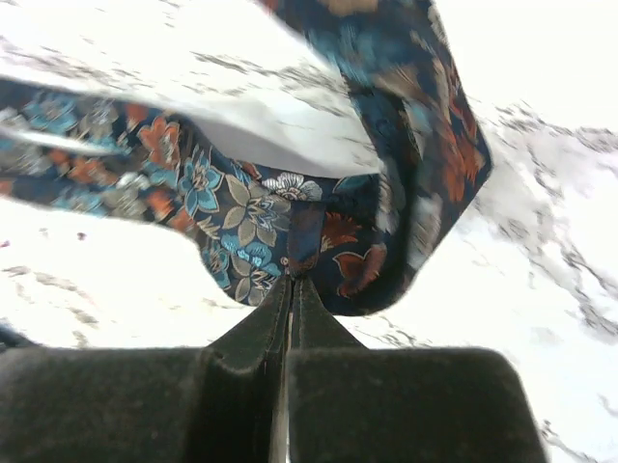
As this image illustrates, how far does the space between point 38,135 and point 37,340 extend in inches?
7.92

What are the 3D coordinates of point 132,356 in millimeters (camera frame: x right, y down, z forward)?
(-16, 11, 34)

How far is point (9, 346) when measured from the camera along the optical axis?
0.363m

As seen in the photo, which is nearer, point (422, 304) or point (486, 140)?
point (486, 140)

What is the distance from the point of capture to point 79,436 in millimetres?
30

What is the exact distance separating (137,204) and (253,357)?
0.737ft

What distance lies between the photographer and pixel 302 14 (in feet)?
0.630

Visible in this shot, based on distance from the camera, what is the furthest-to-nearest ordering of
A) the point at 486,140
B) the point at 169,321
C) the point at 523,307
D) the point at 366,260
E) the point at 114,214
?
the point at 169,321
the point at 114,214
the point at 523,307
the point at 486,140
the point at 366,260

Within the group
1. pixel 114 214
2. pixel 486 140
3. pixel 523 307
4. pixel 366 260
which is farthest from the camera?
pixel 114 214

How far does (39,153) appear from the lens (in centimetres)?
26.2

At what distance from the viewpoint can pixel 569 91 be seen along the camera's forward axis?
18.8 centimetres

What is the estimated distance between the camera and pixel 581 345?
235mm

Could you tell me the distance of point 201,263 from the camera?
0.905 feet

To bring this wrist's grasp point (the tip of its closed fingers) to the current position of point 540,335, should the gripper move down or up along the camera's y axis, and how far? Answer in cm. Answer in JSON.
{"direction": "down", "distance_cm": 4.5}

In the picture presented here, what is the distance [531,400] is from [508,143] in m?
0.178

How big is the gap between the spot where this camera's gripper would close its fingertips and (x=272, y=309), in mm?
44

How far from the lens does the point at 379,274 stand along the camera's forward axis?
0.162 meters

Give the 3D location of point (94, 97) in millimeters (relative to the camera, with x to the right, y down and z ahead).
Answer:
(-142, -88, 244)

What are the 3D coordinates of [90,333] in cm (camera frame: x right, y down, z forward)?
(-19.4, 8.8, 32.9)

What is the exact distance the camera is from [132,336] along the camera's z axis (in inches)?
12.54

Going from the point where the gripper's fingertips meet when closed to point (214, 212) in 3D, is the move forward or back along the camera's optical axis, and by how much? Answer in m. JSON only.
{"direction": "forward", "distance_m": 0.061}

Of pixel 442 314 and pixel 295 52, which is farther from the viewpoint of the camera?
pixel 442 314

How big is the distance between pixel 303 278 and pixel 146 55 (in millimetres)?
181

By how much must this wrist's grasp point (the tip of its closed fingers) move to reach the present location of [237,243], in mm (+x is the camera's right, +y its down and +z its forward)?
(-33, -14, 52)

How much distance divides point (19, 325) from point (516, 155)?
42.6 centimetres

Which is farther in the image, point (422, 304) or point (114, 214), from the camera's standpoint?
point (114, 214)

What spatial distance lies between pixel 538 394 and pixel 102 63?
35.8cm
